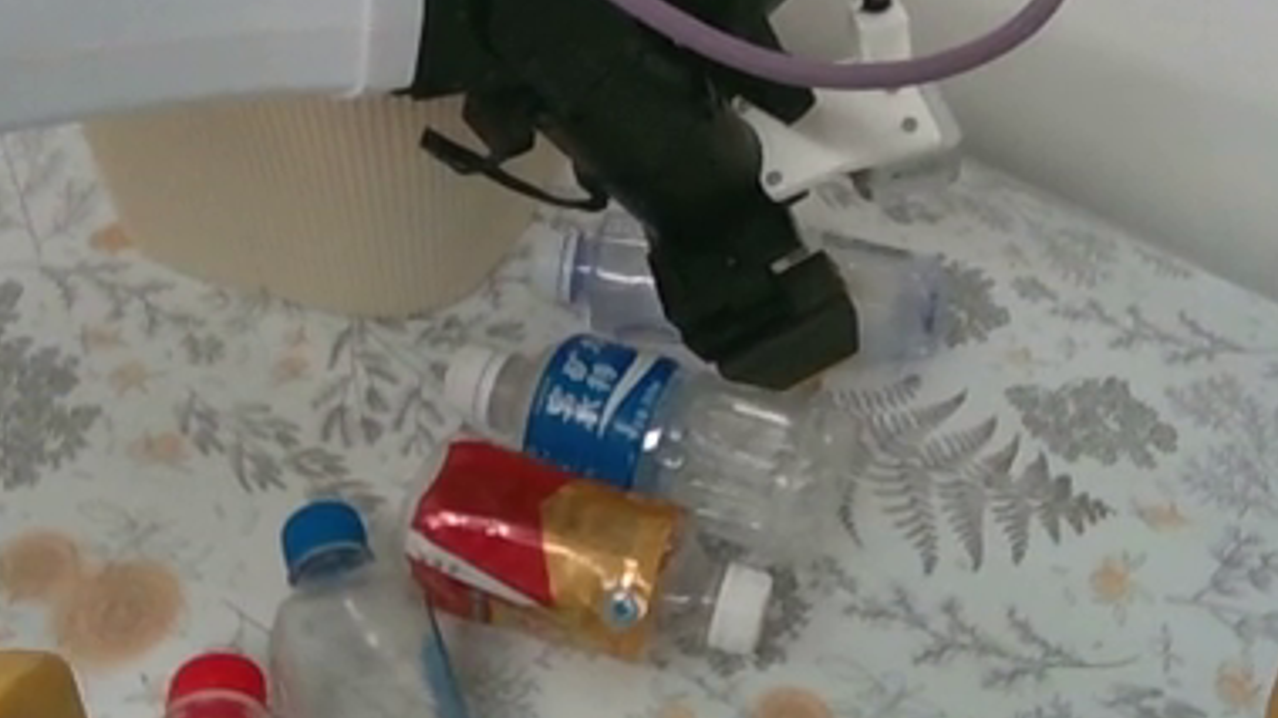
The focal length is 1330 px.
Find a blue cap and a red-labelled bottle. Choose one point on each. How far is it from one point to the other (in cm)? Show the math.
Blue cap: pixel (322, 530), depth ≈ 47.9 cm
Red-labelled bottle: pixel (534, 547), depth ≈ 46.0 cm
Offset across the image ≈ 7.9 cm
Depth offset = 47.9 - 46.0 = 1.9 cm
Total distance = √(offset across the image² + depth offset²) = √(7.9² + 1.9²) = 8.1 cm
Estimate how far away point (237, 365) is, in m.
0.589
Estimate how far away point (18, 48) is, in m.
0.310
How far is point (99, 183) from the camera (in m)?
0.675
